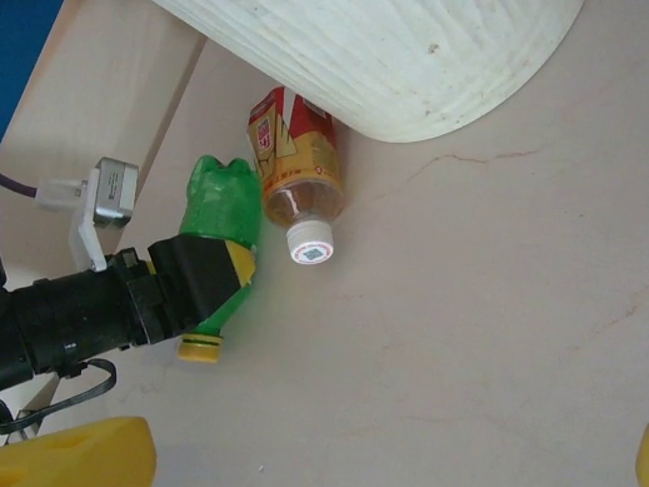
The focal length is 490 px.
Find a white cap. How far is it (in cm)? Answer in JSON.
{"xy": [309, 237], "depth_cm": 32.1}
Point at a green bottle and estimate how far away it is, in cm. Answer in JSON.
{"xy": [223, 193], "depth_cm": 37.9}
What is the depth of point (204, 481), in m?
0.38
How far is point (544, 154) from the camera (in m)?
0.28
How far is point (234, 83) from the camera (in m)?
0.52
